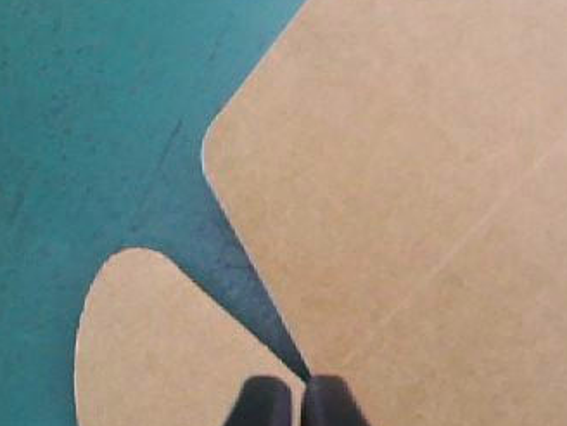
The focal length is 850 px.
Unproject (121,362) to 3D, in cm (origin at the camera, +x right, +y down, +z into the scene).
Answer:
(-6.5, 6.1, 34.6)

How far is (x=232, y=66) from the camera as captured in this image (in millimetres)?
371

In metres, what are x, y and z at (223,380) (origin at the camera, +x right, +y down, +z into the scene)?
(-0.024, 0.066, 0.337)

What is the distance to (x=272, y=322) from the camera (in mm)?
348

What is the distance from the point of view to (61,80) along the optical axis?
14.83 inches

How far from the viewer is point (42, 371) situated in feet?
1.157

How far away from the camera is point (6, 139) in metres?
0.374

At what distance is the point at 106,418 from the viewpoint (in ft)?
1.126

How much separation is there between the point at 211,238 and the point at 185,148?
41 millimetres

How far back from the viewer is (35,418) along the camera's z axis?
0.349 metres

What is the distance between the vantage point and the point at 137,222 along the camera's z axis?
0.363 meters

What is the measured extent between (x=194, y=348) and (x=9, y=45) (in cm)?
16.0

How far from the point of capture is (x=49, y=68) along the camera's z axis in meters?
0.378

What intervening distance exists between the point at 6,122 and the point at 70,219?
0.174 ft

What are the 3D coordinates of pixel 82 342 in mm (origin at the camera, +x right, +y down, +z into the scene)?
(-83, 53, 351)
